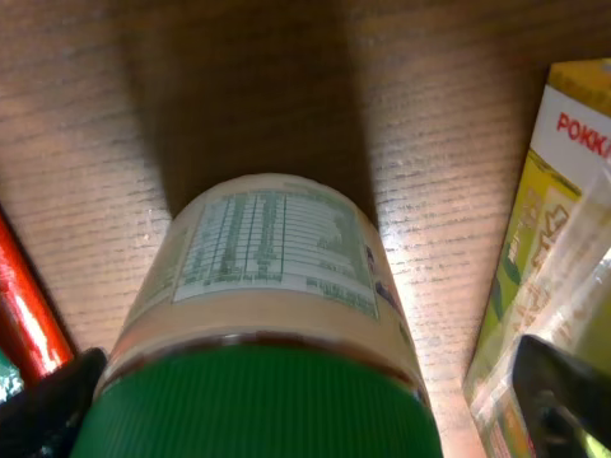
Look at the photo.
Operator: Tool frame: the package at (602, 286)'s up/down offset from the tool axis?
Robot: 0.025 metres up
Operator: What's the lateral misalignment of the package at (602, 286) relative to the jaws?
Robot: 0.062 metres right
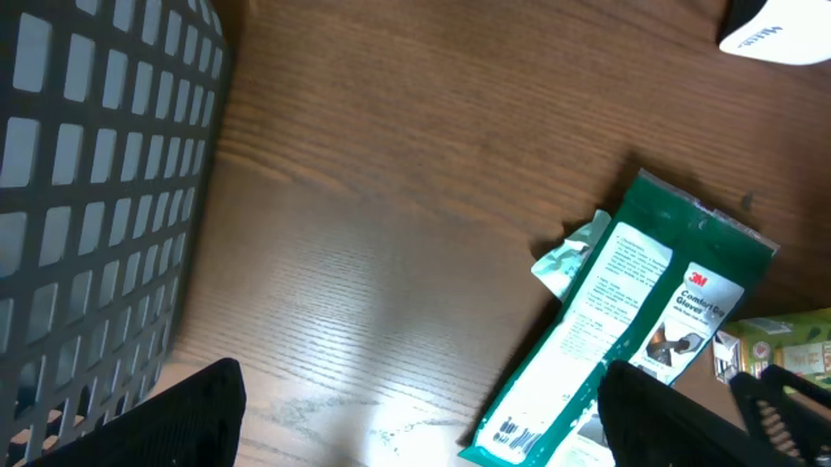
Operator: What's the lateral misalignment of the packet at (673, 270) relative to the jaws?
Robot: 0.208 metres right
